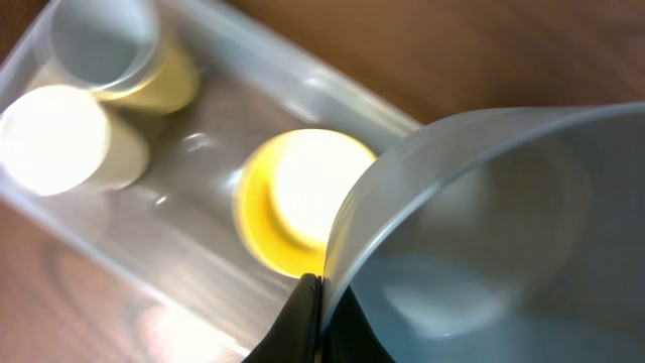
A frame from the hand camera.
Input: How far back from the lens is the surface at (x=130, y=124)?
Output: Approx. 31.7 cm
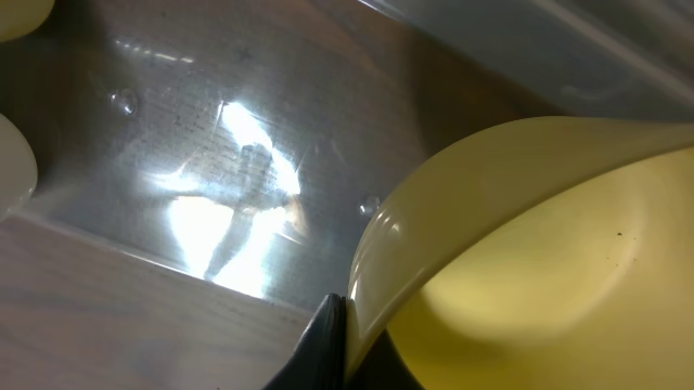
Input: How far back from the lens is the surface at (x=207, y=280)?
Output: Approx. 19.7 cm
